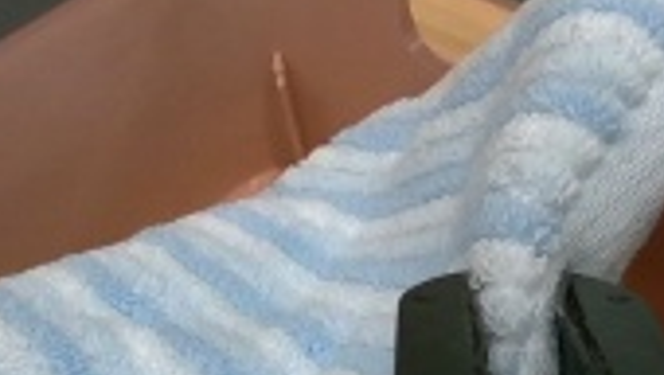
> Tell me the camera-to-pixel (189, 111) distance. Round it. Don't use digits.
twenty-three centimetres
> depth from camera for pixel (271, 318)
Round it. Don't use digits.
fifteen centimetres
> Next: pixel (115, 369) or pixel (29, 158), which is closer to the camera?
pixel (115, 369)
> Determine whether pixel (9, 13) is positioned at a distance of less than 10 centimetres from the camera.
no
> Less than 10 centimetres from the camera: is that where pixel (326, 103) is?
no
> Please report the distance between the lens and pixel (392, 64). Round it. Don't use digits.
twenty-two centimetres
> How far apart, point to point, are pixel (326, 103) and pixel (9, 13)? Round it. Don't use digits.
eight centimetres
